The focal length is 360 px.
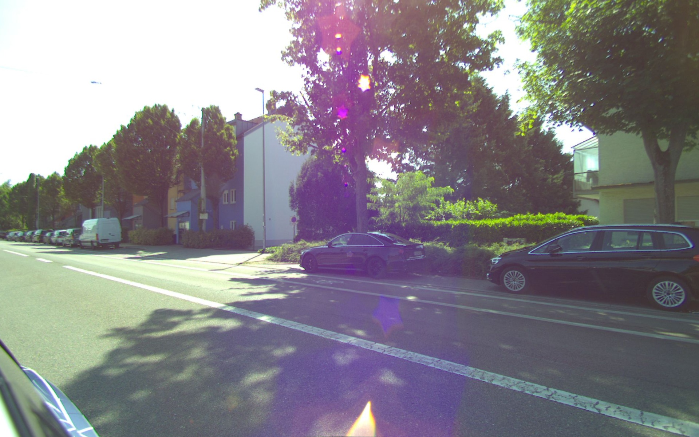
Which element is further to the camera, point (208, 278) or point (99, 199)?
point (99, 199)

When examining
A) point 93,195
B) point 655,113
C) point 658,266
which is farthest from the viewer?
point 93,195

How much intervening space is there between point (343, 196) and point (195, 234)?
1429cm

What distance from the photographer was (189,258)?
71.7ft

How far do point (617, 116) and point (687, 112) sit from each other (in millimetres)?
1339

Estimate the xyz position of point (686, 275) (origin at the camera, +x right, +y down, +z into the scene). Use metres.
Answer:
(6.55, 1.08, 6.95)

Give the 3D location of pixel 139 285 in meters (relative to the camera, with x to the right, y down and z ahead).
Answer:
(-5.31, 1.73, 9.44)

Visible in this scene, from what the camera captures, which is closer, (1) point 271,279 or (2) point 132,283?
(2) point 132,283

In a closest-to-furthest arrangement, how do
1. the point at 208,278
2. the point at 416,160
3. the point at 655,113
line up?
1. the point at 655,113
2. the point at 208,278
3. the point at 416,160

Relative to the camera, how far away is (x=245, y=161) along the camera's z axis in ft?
101

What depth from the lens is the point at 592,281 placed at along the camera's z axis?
757 cm

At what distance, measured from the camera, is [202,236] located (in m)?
27.6

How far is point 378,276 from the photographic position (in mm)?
11298

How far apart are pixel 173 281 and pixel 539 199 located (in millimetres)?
38966

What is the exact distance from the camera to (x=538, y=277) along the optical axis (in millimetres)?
8392

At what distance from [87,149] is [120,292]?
51344 millimetres

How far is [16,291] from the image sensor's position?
8.89 metres

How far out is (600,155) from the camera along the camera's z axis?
55.2ft

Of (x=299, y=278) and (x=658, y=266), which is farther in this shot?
(x=299, y=278)

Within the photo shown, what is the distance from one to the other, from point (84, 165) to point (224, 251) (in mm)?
33906

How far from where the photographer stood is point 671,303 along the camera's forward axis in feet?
22.3

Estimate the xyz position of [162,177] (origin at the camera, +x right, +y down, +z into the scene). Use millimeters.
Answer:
(-17438, -3745, 34892)

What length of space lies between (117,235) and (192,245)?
885 centimetres
